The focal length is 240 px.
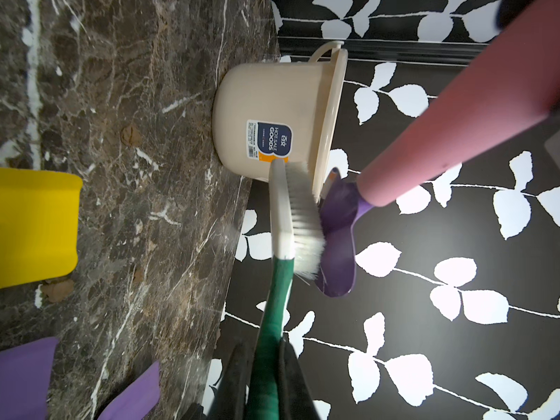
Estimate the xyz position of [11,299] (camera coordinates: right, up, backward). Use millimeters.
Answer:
(-186, -57, -143)

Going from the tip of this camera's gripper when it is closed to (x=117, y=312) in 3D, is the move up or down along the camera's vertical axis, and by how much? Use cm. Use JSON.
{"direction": "down", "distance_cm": 5.1}

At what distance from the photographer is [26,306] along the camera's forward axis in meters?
0.153

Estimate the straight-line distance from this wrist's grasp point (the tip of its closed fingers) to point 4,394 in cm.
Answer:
19.0

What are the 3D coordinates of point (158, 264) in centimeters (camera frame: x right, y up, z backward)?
(-16.2, -6.7, -29.4)

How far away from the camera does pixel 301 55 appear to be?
0.691m

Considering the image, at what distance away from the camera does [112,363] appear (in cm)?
24.4

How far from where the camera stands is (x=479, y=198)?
0.595 metres

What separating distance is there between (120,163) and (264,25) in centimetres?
45.9

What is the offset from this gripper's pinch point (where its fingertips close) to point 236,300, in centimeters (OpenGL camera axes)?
(-11.5, -17.9, -54.1)

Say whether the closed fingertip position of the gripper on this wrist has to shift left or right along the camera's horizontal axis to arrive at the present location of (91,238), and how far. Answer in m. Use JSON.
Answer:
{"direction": "left", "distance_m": 0.161}

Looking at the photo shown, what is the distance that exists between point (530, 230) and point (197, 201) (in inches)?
28.19

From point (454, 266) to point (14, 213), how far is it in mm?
732

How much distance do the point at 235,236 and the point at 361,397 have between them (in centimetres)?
46.5

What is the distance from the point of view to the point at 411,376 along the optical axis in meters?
0.559

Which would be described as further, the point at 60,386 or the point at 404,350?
the point at 404,350

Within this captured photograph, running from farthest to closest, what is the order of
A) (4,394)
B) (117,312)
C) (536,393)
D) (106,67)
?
(536,393) → (117,312) → (106,67) → (4,394)

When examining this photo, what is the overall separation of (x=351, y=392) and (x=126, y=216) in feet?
2.027

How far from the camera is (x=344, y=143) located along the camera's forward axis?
0.653 metres

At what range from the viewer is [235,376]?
0.071 meters

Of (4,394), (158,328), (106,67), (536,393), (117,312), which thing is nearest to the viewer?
(4,394)

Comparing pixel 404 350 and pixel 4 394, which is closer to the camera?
pixel 4 394

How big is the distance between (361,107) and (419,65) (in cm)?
17.1

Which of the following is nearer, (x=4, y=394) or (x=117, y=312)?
(x=4, y=394)

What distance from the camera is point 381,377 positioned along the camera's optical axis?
0.566 metres

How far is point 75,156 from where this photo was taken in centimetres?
16.9

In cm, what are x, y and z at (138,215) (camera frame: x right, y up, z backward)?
(-15.7, -0.5, -24.5)
